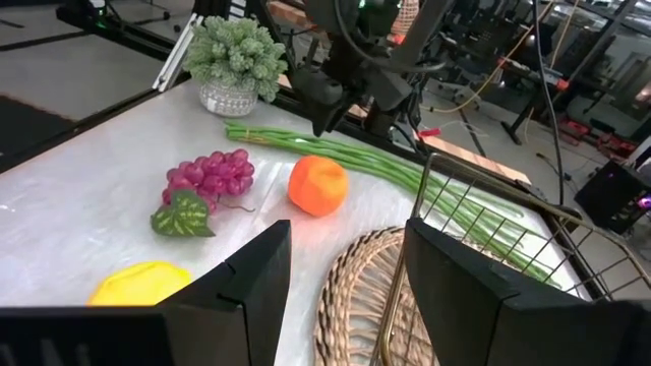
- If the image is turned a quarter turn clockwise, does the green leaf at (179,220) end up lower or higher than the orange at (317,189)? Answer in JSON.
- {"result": "higher"}
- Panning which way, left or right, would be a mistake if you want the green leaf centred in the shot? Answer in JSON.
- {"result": "right"}
